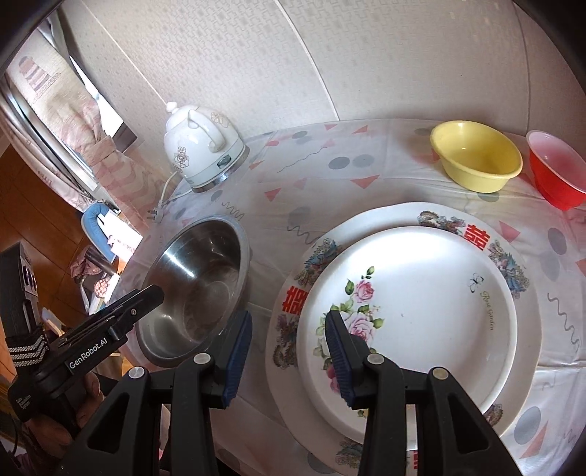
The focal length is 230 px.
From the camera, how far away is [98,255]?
35.06 inches

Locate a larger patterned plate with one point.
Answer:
[487, 234]

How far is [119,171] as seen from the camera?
0.476 metres

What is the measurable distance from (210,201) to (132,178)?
14.30 inches

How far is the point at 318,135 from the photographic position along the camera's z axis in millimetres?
361

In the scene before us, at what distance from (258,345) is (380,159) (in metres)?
0.268

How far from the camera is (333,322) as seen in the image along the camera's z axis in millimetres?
104

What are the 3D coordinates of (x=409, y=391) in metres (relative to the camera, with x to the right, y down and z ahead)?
(0.043, 0.048, 0.061)

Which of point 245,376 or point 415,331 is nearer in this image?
point 415,331

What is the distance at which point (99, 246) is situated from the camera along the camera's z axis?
117.4 centimetres

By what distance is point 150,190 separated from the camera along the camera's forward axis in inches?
22.99

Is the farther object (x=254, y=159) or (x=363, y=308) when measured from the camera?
(x=254, y=159)

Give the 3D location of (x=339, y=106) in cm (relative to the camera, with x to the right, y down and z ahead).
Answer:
(9.5, -28.1, 34.6)

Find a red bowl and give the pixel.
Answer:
(556, 175)

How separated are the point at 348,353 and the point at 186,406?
0.062 meters

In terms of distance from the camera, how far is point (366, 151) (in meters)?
0.283

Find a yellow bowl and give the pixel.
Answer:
(476, 157)

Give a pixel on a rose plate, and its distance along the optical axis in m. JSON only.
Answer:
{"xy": [421, 293], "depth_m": 0.148}

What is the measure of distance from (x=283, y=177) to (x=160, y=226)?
1.012 ft

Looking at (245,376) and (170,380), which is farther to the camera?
(245,376)

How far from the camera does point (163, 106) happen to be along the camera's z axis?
44.1cm
